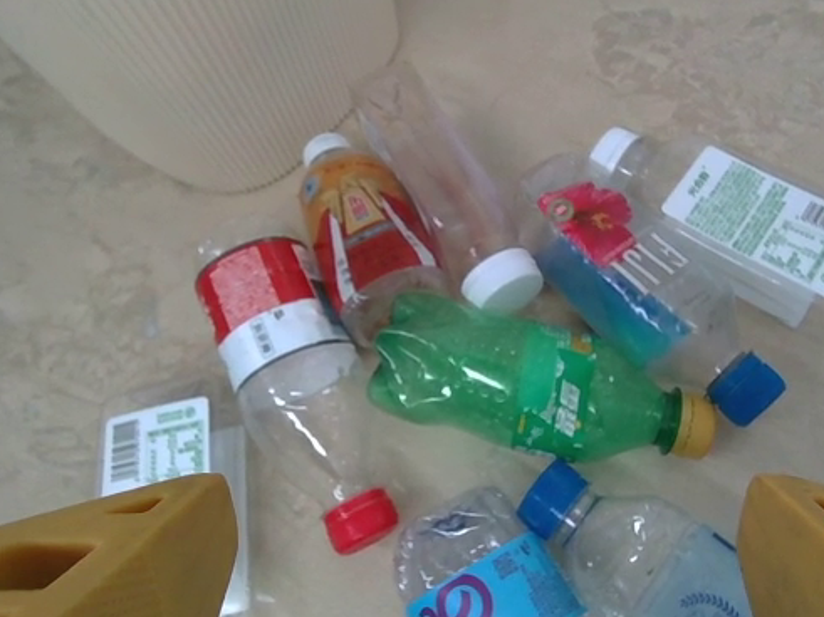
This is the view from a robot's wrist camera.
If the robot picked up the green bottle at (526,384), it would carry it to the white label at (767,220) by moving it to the right in the frame.
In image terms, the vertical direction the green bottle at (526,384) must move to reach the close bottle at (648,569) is down.
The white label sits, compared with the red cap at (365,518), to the right in the photo.
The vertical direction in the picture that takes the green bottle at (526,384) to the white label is up.
